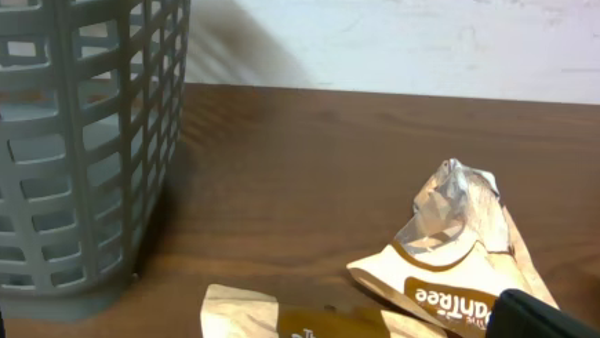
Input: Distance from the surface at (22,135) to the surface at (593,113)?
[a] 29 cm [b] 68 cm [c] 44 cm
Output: [b] 68 cm
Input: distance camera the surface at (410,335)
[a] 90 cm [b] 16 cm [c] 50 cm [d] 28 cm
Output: [d] 28 cm
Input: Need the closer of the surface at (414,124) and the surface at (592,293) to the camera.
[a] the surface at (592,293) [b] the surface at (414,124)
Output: [a] the surface at (592,293)
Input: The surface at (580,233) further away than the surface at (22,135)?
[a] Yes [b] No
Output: [a] Yes
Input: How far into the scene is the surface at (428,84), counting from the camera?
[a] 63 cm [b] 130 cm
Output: [a] 63 cm
